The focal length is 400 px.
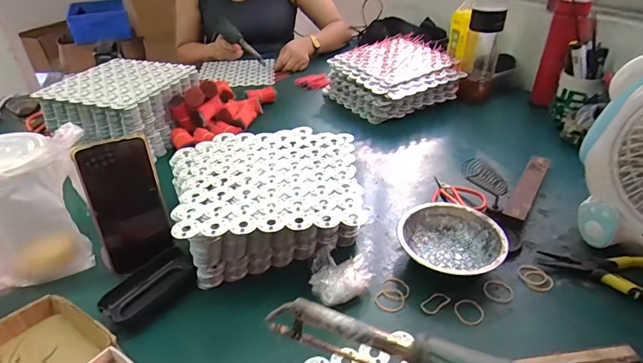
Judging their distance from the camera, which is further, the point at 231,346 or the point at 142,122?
the point at 142,122

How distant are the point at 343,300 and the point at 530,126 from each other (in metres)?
0.543

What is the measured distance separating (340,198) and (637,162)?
358 mm

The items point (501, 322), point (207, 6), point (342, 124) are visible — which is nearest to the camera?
point (501, 322)

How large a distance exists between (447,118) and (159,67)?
23.66 inches

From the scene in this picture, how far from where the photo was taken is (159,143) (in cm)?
74.0

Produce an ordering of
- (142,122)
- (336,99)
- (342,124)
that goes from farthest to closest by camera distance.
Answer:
(336,99)
(342,124)
(142,122)

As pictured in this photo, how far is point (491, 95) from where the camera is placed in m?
0.852

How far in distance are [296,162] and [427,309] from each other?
9.75 inches

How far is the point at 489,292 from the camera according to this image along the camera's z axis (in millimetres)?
474

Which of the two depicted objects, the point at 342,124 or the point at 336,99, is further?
the point at 336,99

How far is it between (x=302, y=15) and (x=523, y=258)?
1.033 m

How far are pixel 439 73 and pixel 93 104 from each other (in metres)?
0.665

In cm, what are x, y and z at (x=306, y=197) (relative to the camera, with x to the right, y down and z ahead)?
(-1.8, 1.9, 48.6)

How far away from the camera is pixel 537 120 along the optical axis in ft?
2.538

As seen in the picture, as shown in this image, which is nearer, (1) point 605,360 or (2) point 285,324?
(2) point 285,324

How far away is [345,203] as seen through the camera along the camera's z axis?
0.474 m

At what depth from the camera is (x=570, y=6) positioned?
27.68 inches

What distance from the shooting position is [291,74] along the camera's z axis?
1068mm

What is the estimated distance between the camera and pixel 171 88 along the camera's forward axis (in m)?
0.754

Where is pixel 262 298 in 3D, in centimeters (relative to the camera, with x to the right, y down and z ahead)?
(-7.0, 13.9, 47.9)

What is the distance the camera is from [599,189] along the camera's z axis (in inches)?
20.20

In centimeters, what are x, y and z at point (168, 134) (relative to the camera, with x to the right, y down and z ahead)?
(-28.6, -8.7, 75.7)
